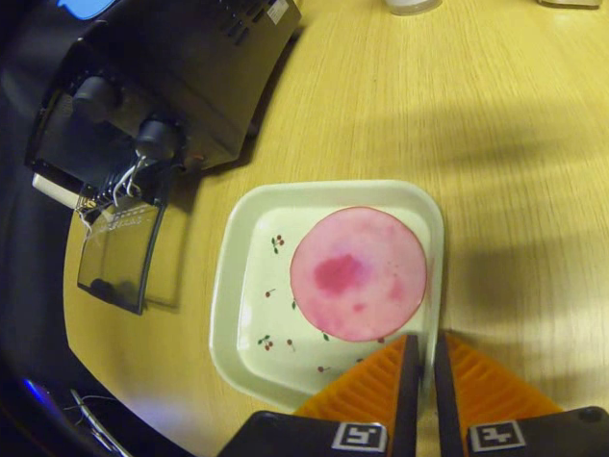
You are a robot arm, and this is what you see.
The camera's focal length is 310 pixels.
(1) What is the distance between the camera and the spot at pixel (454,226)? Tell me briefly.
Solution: Looks like 15.7 cm.
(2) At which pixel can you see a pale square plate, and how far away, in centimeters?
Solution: (253,310), 22.0 cm
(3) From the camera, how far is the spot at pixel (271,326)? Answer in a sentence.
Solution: I'd say 20.6 cm.
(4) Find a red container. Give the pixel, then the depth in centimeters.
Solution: I can't answer that: there isn't a red container in the photo.
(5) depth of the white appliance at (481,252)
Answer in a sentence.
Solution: The camera can't see the white appliance from here.
